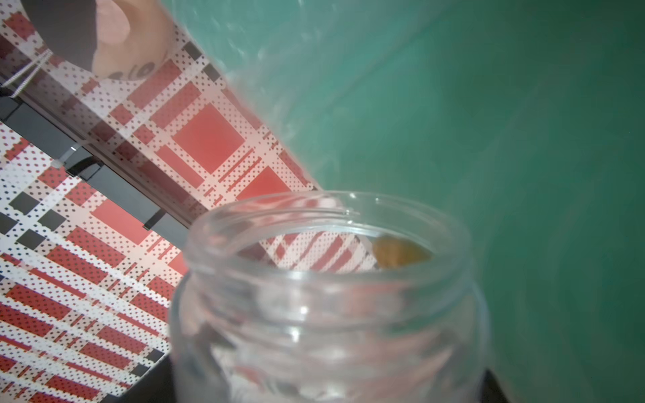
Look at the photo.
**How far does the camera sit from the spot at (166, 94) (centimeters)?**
30.4

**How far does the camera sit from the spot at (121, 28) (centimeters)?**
19.1

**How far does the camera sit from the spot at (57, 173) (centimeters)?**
28.6

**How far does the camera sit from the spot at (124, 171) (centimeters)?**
28.7

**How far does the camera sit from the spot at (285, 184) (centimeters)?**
38.8

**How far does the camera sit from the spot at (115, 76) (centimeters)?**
21.9

